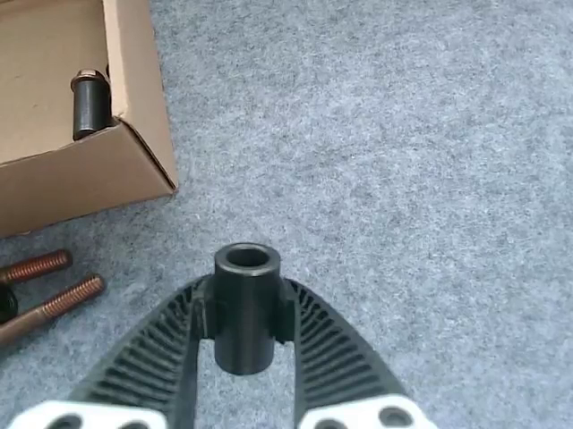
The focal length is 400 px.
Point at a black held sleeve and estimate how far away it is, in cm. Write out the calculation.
Position in the image: (244, 313)
Edges: (242, 244), (254, 373)
Size in pixels = sqrt((254 - 242)^2 + (373 - 244)^2) = 130 px
Actual size ≈ 3.9 cm
Distance from the camera = focal length * actual size / size in pixels = 400 * 3.9 / 130 = 12.0 cm
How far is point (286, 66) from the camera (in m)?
0.23
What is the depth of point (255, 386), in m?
0.17
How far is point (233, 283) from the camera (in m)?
0.11
